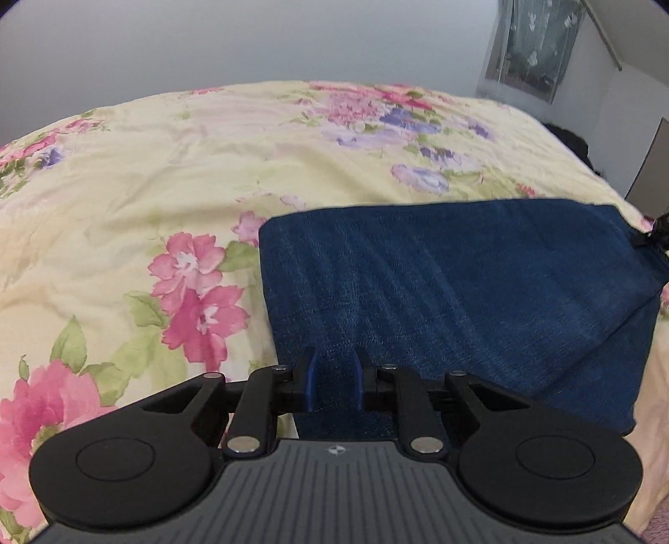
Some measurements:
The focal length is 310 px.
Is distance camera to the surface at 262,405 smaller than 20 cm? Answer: yes
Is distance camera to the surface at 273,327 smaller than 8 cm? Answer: no
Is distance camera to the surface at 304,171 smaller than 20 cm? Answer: no
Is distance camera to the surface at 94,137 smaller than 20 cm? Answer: no
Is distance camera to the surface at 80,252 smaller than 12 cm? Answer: no
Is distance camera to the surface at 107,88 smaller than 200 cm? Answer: yes
